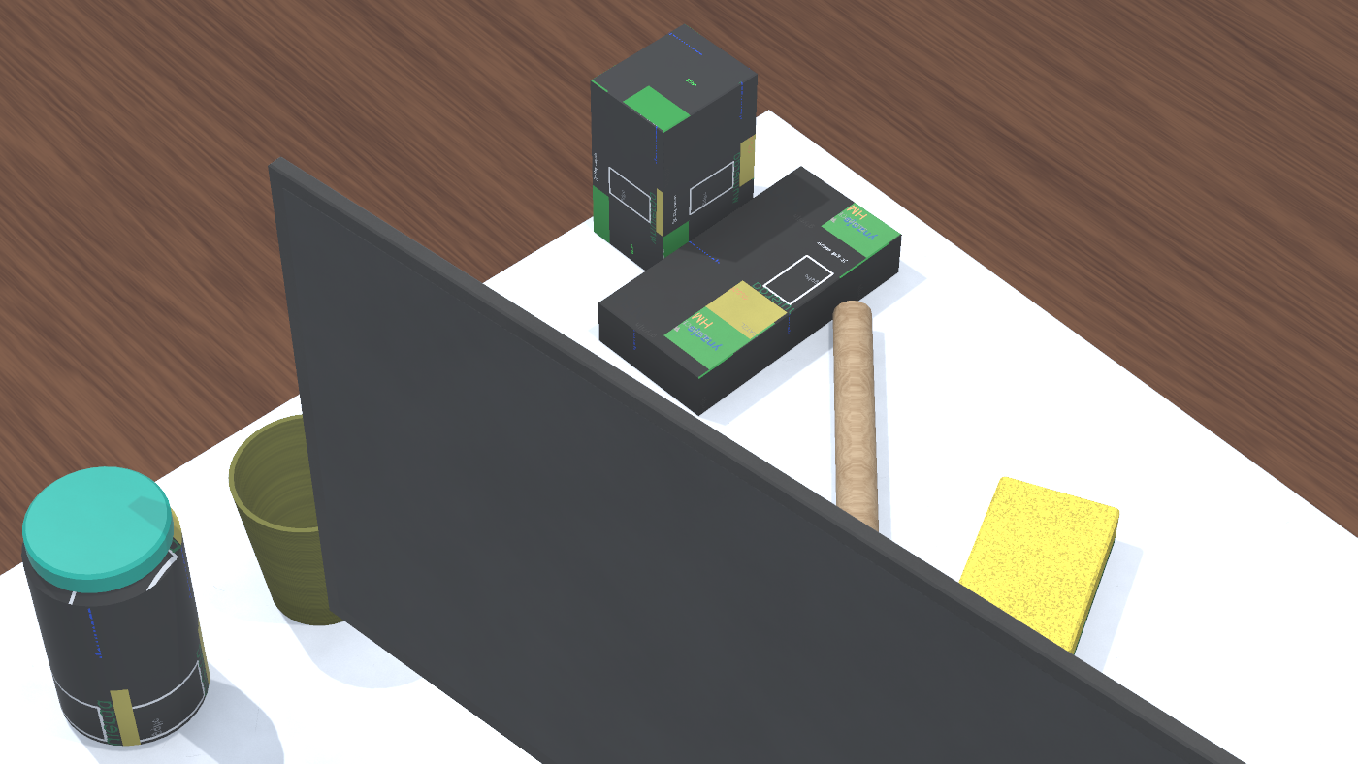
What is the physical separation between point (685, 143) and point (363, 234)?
1.757 feet

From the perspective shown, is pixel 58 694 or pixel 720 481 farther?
pixel 58 694

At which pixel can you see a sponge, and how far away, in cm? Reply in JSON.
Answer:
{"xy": [1042, 557], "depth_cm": 159.9}

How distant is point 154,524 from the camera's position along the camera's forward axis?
4.773 ft

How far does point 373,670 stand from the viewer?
1.578 metres

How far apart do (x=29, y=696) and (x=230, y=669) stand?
113 mm

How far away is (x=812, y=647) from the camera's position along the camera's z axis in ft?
3.786

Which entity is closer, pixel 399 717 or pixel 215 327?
pixel 399 717

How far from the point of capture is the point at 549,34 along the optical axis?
310.3 centimetres

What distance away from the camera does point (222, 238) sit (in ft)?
9.439

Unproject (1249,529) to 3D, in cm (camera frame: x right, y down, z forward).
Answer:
(34.1, 8.8, 165.3)

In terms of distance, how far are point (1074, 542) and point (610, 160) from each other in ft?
1.281

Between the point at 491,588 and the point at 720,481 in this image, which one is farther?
the point at 491,588

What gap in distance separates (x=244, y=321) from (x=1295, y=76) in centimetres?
118.6

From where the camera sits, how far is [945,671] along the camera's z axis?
3.598 ft

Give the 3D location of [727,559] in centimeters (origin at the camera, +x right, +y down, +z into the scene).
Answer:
(2.1, 7.5, 115.9)

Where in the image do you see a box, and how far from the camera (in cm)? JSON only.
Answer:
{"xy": [748, 289], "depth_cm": 173.8}

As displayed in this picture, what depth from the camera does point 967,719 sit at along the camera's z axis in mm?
1106

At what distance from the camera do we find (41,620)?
4.854 ft
